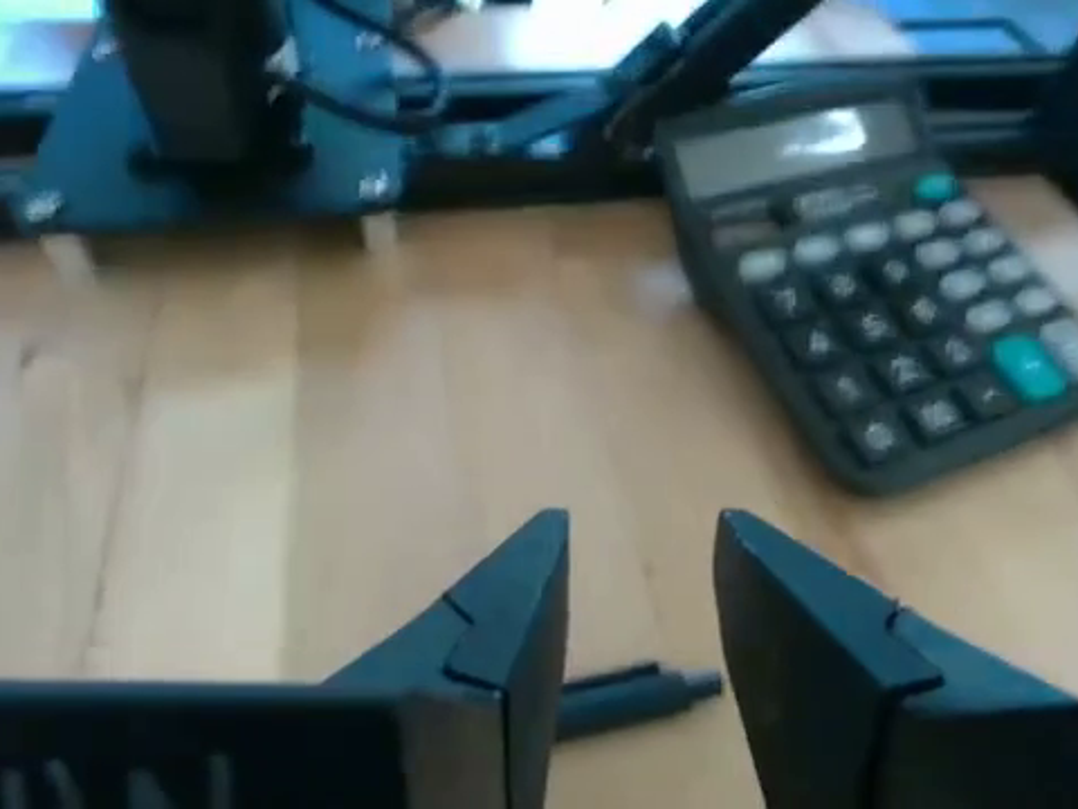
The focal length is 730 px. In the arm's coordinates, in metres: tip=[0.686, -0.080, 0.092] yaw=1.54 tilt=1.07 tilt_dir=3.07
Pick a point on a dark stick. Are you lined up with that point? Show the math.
Dark stick: at (625, 688)
Where the gripper would land if it went straight down: (587, 714)
Offset right in the picture ≈ 0.009 m
Offset up in the picture ≈ 0.006 m
Picture right, in the arm's axes = (cos(yaw), sin(yaw)) = (cos(1.54), sin(1.54)) = (0.031, 1.000)
Picture up, in the arm's axes = (-sin(yaw), cos(yaw)) = (-1.000, 0.031)
Move = offset right · picture right + offset up · picture up = 0.009 · (0.031, 1.000) + 0.006 · (-1.000, 0.031) = (-0.006, 0.009) m
Goal = tip + move = (0.686, -0.080) + (-0.006, 0.009) = (0.680, -0.071) m
Distance to move = √((-0.006)² + 0.009²) = 0.011 m
Lined up (within 0.02 m)? 0.011 < 0.02, so yes
